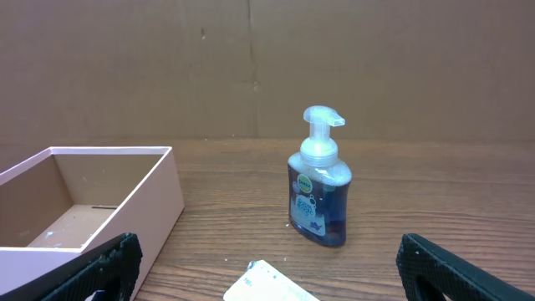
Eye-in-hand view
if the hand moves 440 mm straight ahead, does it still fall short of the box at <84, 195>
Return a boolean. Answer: False
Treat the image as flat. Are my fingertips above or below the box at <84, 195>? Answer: Below.
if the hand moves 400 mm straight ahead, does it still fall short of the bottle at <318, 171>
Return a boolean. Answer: False
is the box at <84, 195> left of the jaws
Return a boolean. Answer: True
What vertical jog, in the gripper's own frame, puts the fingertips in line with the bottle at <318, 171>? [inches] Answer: 3.1 in down.
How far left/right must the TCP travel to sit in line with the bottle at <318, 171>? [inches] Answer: 2.3 in to the right.
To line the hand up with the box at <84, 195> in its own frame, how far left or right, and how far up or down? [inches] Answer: 11.3 in to the left and 6.8 in down.
